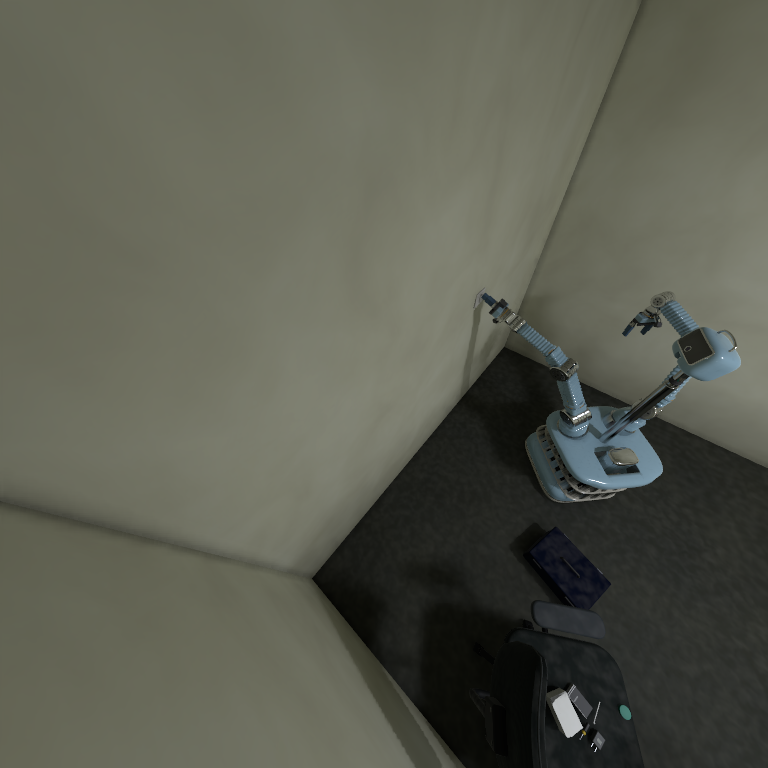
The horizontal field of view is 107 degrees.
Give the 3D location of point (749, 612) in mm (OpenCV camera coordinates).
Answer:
(2003, 1252, 1536)

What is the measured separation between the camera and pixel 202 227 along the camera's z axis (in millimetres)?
414

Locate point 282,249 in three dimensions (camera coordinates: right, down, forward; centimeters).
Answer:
(-19.1, -25.3, 52.6)

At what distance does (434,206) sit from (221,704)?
1.15 meters

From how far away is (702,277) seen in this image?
5.292 feet

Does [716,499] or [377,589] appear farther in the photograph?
[716,499]

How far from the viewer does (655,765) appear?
1245mm

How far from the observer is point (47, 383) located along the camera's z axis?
370 millimetres

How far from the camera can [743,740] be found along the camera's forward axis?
4.180 ft

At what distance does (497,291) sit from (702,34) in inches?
48.15

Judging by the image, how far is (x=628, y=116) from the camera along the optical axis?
142.8 cm

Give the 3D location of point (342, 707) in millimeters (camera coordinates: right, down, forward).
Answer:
(-111, 866, 750)

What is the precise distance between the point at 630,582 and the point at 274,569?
2.00 m

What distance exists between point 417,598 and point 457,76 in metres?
2.21

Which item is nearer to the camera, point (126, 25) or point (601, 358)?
point (126, 25)

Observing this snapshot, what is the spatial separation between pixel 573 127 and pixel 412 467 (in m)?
2.14

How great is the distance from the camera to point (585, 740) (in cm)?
101.1

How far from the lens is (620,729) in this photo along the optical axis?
1022 mm

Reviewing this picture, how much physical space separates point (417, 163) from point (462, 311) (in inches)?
32.60

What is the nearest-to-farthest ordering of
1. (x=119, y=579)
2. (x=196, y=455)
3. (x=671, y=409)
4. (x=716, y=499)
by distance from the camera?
(x=119, y=579) < (x=196, y=455) < (x=716, y=499) < (x=671, y=409)

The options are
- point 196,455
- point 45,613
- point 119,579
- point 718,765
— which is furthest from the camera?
point 718,765

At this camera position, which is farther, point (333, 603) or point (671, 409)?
point (671, 409)

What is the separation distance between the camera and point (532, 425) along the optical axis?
2.30 metres
